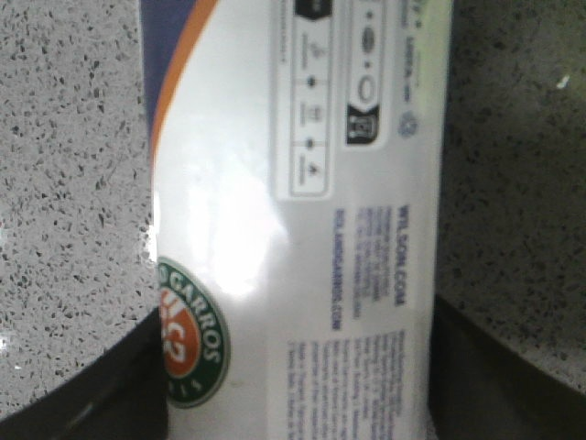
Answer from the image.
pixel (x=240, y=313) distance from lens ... 3in
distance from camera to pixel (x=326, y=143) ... 3in
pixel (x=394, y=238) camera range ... 3in
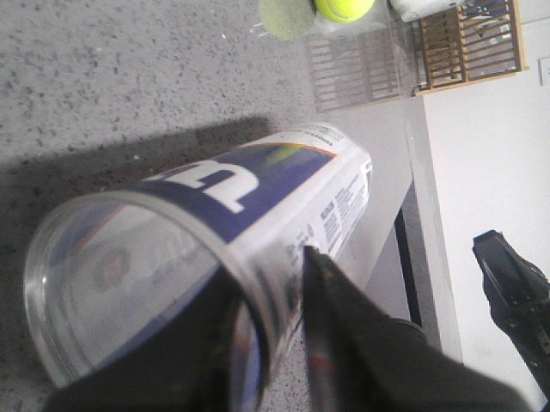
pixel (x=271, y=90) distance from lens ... 12in
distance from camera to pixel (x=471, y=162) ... 47in
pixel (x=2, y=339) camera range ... 5in
